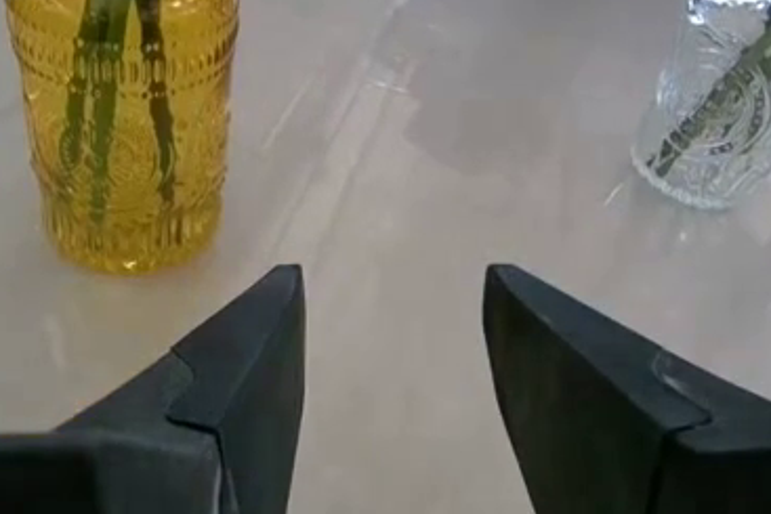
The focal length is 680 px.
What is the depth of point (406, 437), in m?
0.202
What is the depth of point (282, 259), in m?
0.247
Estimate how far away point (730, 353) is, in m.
0.246
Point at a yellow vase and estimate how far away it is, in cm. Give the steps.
Location: (120, 70)
Edges: (11, 35), (234, 35)
Apparent span = 234 - 11 = 223 px
Actual span ≈ 6.2 cm
Distance from the camera = focal length * actual span / apparent span = 680 * 6.2 / 223 = 18.9 cm
